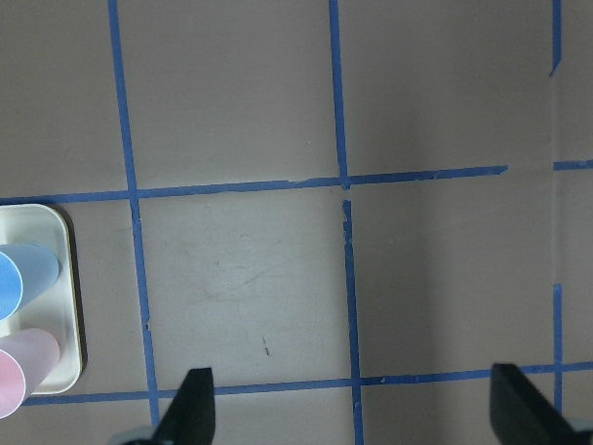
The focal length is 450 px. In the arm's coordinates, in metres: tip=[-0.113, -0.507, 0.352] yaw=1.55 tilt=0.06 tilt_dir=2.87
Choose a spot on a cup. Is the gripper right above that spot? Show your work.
Cup: pixel (29, 351)
Where the gripper would land: (324, 243)
Offset right in the picture: about -0.312 m
Offset up in the picture: about -0.101 m
Picture right, in the arm's axes = (cos(yaw), sin(yaw)) = (cos(1.55), sin(1.55)) = (0.021, 1.000)
Picture up, in the arm's axes = (-sin(yaw), cos(yaw)) = (-1.000, 0.021)
Move = offset right * picture right + offset up * picture up = -0.312 * (0.021, 1.000) + (-0.101) * (-1.000, 0.021) = (0.094, -0.314) m
Target = tip + move = (-0.113, -0.507) + (0.094, -0.314) = (-0.019, -0.821) m
Distance to move = sqrt(0.094^2 + (-0.314)^2) = 0.328 m
Lined up (within 0.02 m)? 0.328 >= 0.02, so no
